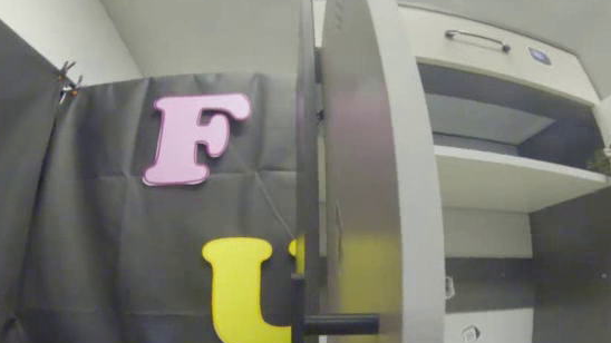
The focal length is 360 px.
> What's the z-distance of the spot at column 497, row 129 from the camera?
Approximately 0.69 m
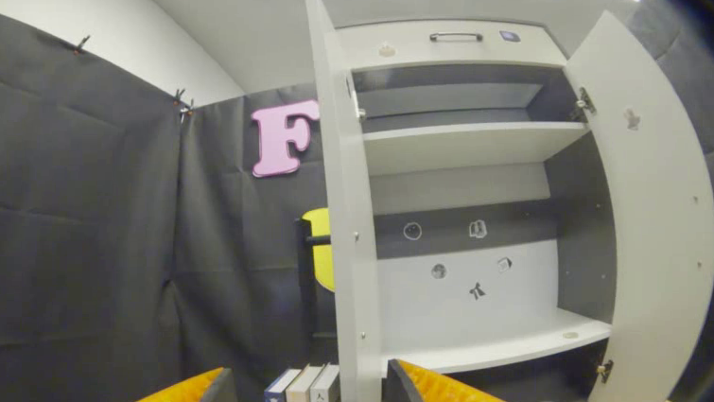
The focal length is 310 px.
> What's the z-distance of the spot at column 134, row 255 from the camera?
Approximately 0.73 m
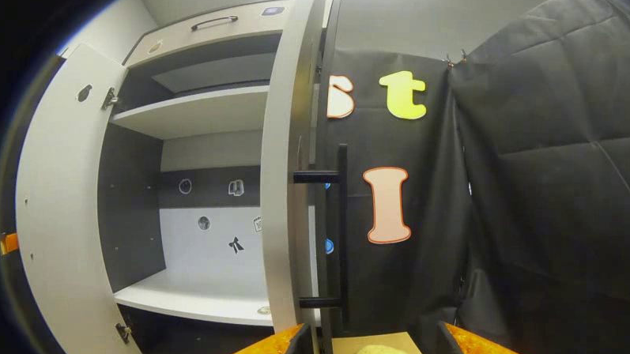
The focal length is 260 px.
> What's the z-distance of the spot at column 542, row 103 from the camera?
Approximately 0.44 m
